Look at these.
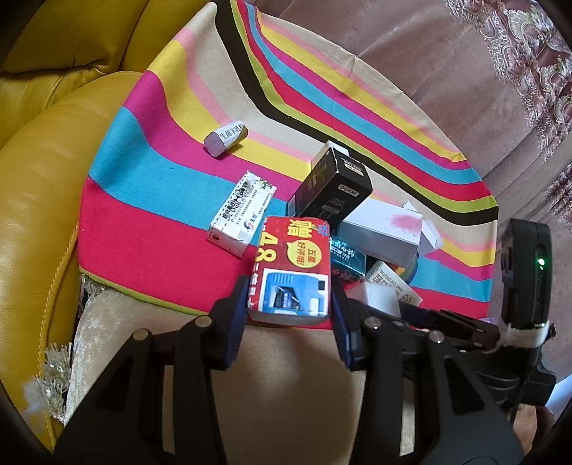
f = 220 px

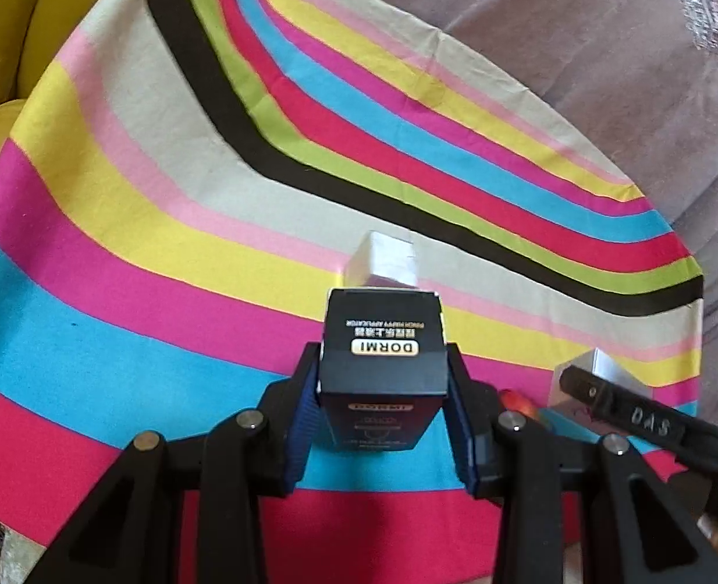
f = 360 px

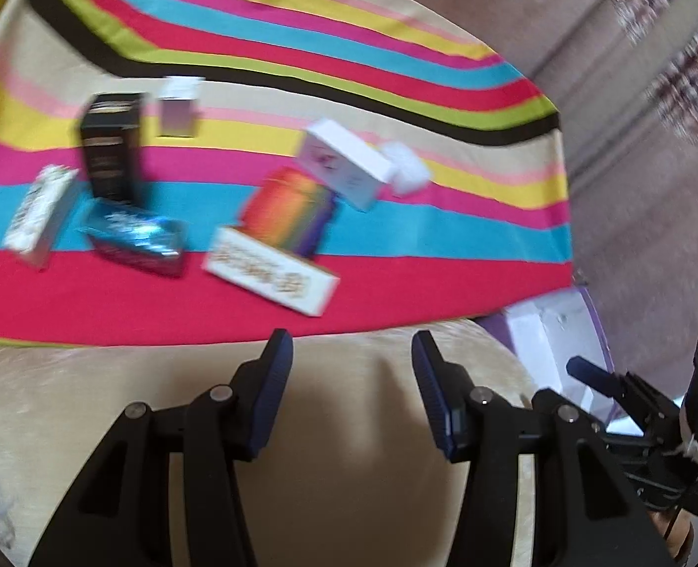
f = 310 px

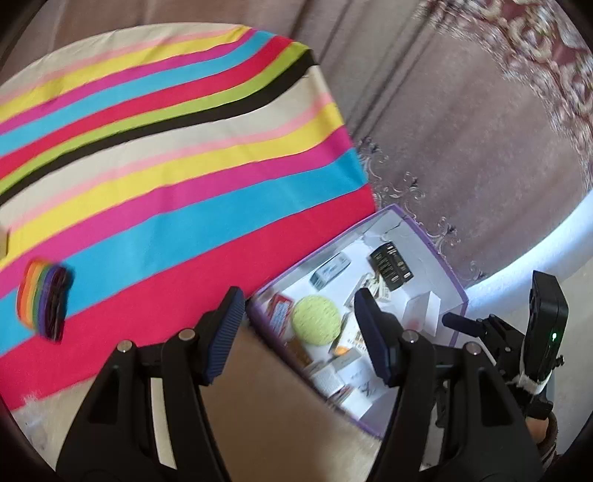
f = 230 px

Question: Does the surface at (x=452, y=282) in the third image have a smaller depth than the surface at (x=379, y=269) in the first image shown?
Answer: no

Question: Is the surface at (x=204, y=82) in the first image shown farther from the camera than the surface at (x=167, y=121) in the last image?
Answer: no

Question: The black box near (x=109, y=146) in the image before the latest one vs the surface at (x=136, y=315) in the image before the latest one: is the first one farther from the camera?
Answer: no

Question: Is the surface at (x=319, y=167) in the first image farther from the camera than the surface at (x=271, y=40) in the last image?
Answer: no

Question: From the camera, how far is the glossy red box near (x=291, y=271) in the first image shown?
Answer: 110 millimeters

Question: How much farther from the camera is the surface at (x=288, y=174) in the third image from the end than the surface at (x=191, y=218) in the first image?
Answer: 115 millimeters

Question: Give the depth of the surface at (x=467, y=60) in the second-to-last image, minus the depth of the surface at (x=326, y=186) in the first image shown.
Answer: 316 millimeters

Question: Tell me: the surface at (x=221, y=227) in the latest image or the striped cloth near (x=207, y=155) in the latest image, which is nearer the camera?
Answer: the surface at (x=221, y=227) in the latest image

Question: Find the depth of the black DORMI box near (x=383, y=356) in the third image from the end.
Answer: 106 millimeters

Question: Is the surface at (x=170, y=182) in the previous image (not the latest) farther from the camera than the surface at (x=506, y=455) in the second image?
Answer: yes

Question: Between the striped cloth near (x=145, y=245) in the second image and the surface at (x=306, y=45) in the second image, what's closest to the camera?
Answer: the striped cloth near (x=145, y=245) in the second image

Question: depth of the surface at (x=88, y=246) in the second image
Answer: 156 millimeters

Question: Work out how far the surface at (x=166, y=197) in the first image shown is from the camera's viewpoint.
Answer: 177 millimeters

